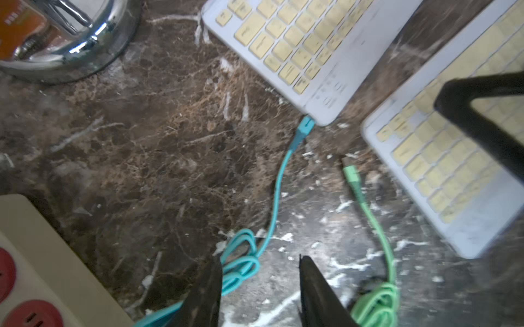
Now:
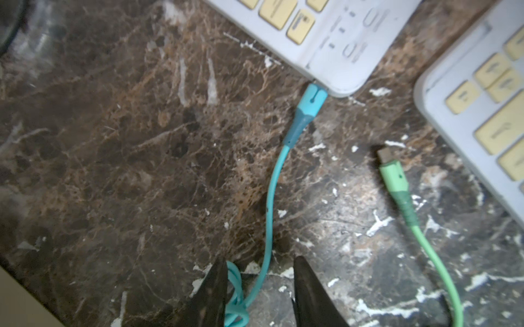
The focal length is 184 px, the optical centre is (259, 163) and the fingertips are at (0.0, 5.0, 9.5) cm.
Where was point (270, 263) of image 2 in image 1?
[274, 230]
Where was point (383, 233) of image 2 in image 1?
[345, 211]
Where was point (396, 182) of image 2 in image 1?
[352, 176]
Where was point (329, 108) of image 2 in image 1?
[314, 131]
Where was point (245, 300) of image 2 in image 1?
[256, 253]
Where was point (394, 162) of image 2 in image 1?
[350, 165]
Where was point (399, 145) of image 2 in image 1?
[353, 157]
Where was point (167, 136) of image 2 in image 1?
[211, 137]
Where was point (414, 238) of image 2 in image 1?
[364, 215]
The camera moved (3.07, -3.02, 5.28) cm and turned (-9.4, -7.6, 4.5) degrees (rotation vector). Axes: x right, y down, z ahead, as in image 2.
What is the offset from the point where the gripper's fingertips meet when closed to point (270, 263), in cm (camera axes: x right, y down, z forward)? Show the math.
In image 1: (274, 230)
Lens distortion: small
With the camera's turn undone = (274, 230) rotated by (9.4, 7.6, -4.5) degrees = (302, 196)
Shift in y = 196 - 263 = -67 px
Pixels from centre = 196 - 163 = 33 px
Depth = (focal length × move down - pixels from centre × move ahead) / shift = (184 × (-3.02) - 33 × 5.28) / (-67) = (-555.68 - 174.24) / (-67) = -729.92 / (-67) = 10.9 cm
Right of the camera ≈ 0.6 cm
Down from the camera ≈ 5.6 cm
From the fingertips = (right, down, depth) - fingertips = (0.6, 5.6, 10.9) - (0.0, 5.0, 9.5) = (0.6, 0.6, 1.4) cm
Is that point where the fingertips would close? maybe
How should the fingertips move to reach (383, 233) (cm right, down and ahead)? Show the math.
In image 1: (345, 211)
Lens distortion: small
With the camera's turn undone = (345, 211) rotated by (9.4, 7.6, -4.5) degrees = (377, 174)
Shift in y = 174 - 233 = -59 px
Pixels from centre = 174 - 163 = 11 px
Depth = (focal length × move down - pixels from centre × move ahead) / shift = (184 × (-3.02) - 11 × 5.28) / (-59) = (-555.68 - 58.08) / (-59) = -613.76 / (-59) = 10.4 cm
Right of the camera ≈ 7.0 cm
Down from the camera ≈ 3.7 cm
From the fingertips = (right, down, depth) - fingertips = (7.0, 3.7, 10.4) - (0.0, 5.0, 9.5) = (7.0, -1.3, 0.9) cm
Is that point where the fingertips would close? no
